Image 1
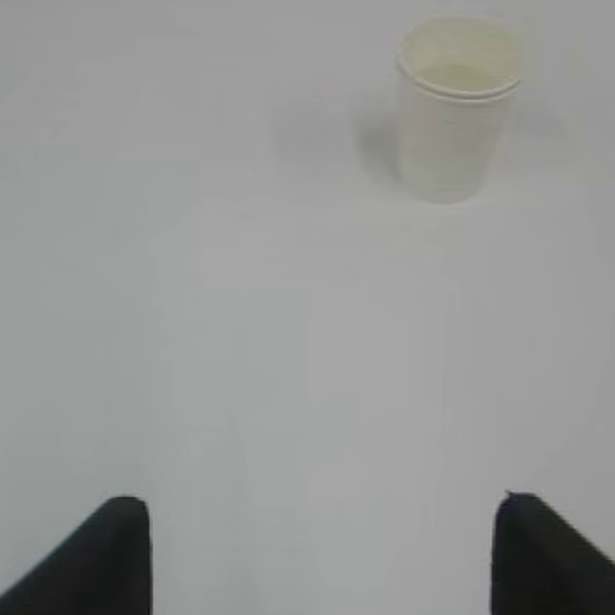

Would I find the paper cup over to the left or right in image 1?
right

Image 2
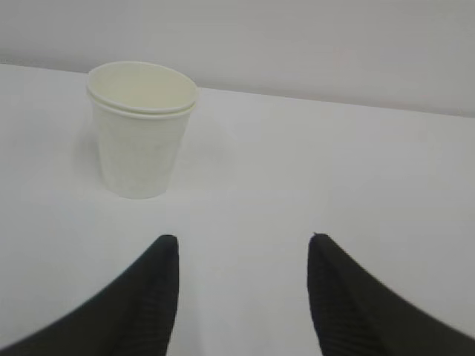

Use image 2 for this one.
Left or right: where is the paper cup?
left

